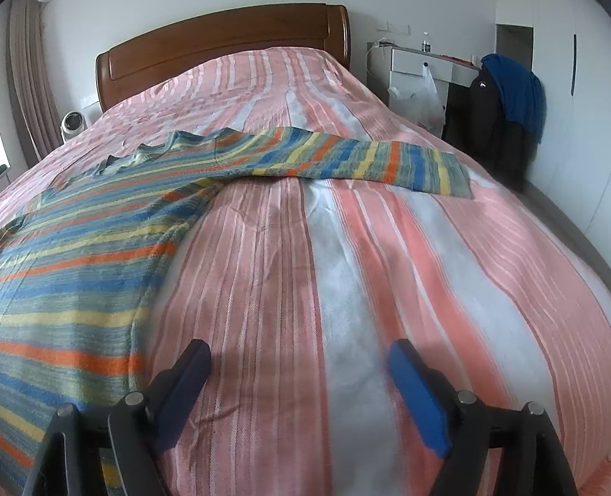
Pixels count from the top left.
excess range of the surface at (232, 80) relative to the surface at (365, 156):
86.1 cm
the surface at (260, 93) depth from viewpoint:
83.6 cm
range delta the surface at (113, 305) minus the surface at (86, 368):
3.2 cm
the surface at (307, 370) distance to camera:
10.5 cm
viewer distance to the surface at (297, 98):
59.6 cm
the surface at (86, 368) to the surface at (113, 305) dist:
4.2 cm
